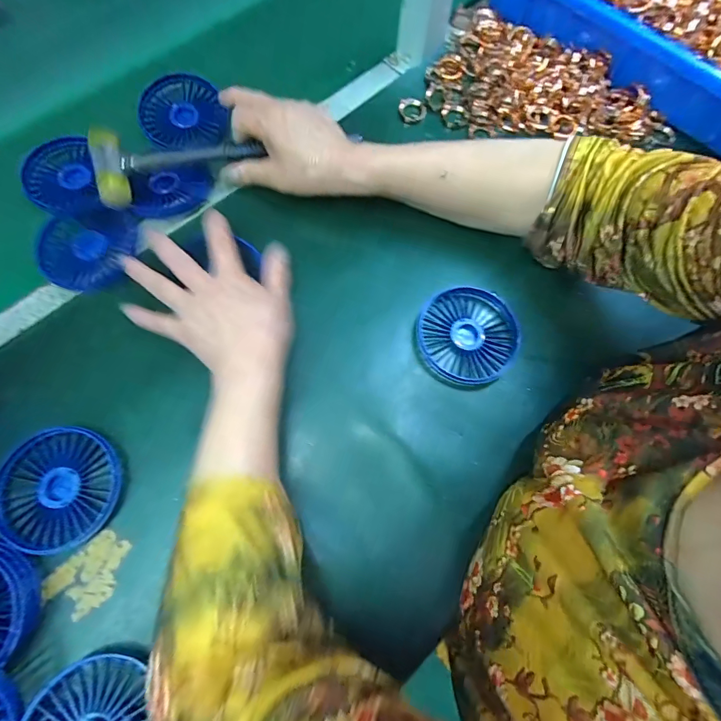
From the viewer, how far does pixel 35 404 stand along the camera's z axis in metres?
0.323

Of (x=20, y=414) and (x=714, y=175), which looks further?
(x=20, y=414)

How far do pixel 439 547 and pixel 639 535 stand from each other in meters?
0.151

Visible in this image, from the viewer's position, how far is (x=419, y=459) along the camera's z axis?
32.9 centimetres

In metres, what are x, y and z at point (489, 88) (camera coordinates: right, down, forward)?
(0.138, -0.291, 0.426)

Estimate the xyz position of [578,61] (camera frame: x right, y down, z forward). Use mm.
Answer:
(236, -324, 430)

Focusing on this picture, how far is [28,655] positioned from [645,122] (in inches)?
28.13

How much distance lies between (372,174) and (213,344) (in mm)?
193

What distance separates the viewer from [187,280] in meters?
0.331

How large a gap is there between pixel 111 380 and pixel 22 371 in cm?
7.3

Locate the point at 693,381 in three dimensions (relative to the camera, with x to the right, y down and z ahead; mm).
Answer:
(183, 12, 219)

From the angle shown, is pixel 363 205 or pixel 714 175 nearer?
pixel 714 175

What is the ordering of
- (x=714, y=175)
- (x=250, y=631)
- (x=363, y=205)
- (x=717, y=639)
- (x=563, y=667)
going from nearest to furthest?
(x=717, y=639)
(x=563, y=667)
(x=250, y=631)
(x=714, y=175)
(x=363, y=205)

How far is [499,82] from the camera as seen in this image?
42.8cm

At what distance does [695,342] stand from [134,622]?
41.3cm

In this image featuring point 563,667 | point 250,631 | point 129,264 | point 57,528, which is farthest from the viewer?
point 129,264

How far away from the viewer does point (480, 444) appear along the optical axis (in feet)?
1.077

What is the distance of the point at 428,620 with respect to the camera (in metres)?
0.294

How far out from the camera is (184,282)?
331 mm

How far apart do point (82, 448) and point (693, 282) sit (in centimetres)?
44.1

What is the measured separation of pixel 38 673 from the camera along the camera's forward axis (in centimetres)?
27.1

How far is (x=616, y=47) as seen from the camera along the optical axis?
16.17 inches

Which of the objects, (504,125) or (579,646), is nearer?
(579,646)
